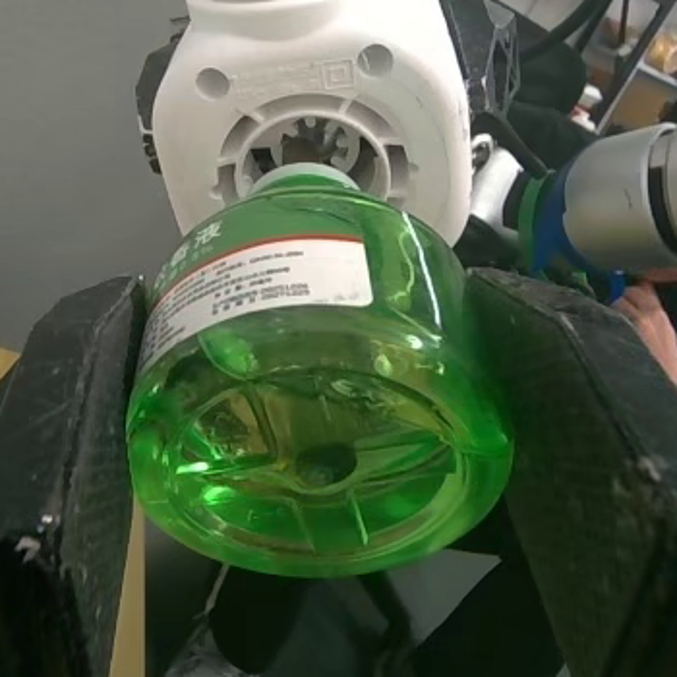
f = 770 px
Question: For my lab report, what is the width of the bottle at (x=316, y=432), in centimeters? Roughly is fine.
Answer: 4 centimeters.

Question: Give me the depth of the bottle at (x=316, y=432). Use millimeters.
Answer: 85 millimeters.

